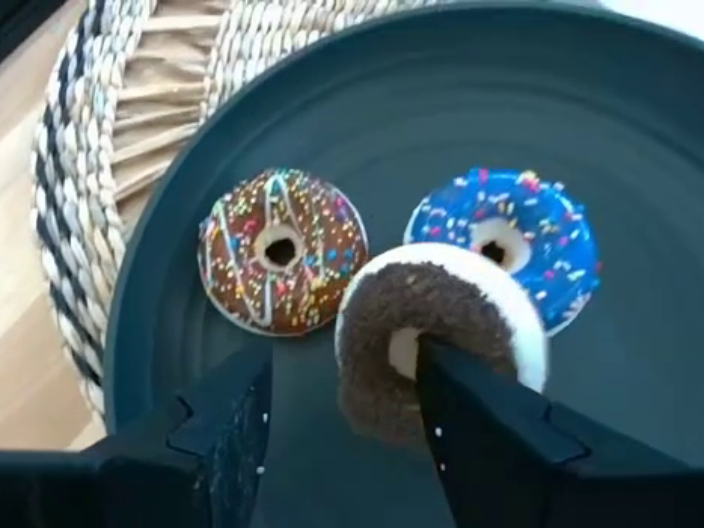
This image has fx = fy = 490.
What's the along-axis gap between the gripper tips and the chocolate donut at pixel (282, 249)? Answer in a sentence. Along where the gripper points, the separation between its tips and the chocolate donut at pixel (282, 249) is 3.6 cm.
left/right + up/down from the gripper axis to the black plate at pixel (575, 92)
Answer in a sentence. Aligning the claw with the black plate at pixel (575, 92) in the end effector's frame takes 7.5 cm right and 5.8 cm up.
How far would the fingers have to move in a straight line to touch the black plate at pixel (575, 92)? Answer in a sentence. The black plate at pixel (575, 92) is located 11.3 cm from the end effector's fingertips.
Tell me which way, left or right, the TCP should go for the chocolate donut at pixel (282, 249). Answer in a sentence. To center on the chocolate donut at pixel (282, 249), the arm must translate left.
